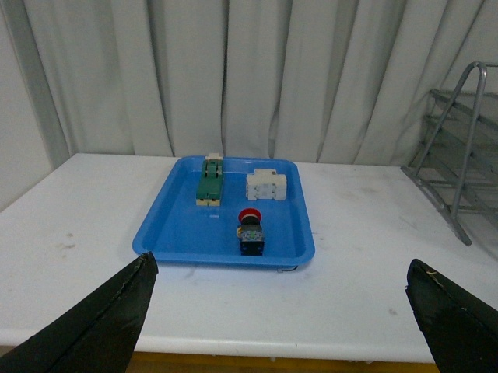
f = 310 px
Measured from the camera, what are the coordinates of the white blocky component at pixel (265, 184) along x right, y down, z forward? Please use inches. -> (1.3, -0.5, 23.3)
